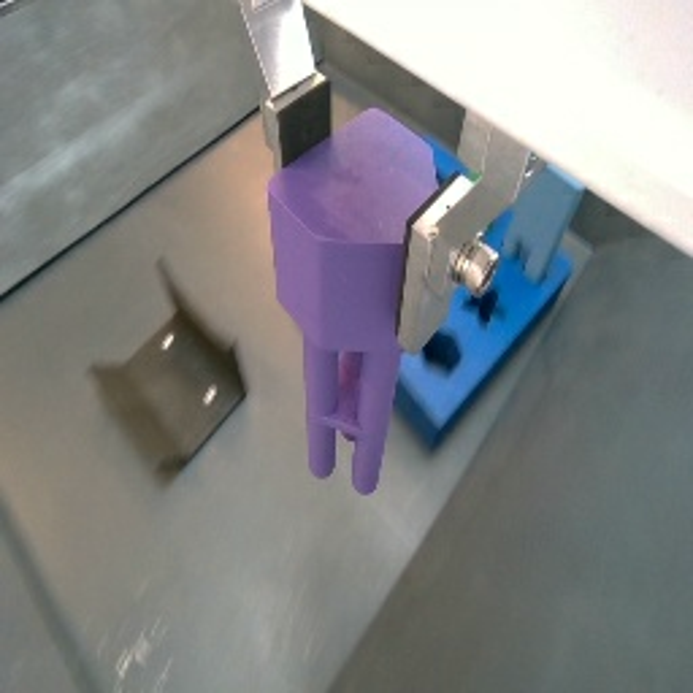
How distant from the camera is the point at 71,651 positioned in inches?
13.89

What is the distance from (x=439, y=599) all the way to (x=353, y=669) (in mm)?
81

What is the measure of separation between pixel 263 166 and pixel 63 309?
29.5cm

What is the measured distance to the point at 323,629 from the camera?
36.2 cm

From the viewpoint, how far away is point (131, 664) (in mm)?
349

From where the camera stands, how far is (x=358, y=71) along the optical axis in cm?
68.9

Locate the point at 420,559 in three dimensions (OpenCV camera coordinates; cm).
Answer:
(7.3, 14.1, 37.2)

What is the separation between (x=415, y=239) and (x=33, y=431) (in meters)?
0.48

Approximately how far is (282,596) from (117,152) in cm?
47.7

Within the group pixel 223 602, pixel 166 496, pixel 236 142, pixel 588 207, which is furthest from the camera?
pixel 236 142

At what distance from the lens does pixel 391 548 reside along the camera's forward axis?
1.281ft

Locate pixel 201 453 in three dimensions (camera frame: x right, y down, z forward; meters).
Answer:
(-0.139, 0.082, 0.427)

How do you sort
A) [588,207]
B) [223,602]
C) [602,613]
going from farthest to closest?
[588,207], [223,602], [602,613]

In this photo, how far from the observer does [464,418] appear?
0.45m

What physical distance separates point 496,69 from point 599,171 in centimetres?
2.3

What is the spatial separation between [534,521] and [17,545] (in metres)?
0.46

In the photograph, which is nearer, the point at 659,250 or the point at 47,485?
the point at 47,485

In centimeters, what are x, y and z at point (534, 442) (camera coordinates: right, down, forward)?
(17.8, 6.6, 38.1)

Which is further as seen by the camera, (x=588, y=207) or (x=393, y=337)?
(x=588, y=207)

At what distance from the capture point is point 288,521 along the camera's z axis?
1.311ft

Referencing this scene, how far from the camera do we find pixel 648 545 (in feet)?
0.86

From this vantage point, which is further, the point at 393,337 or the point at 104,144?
the point at 104,144

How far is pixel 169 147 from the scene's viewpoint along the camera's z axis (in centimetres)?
59.6
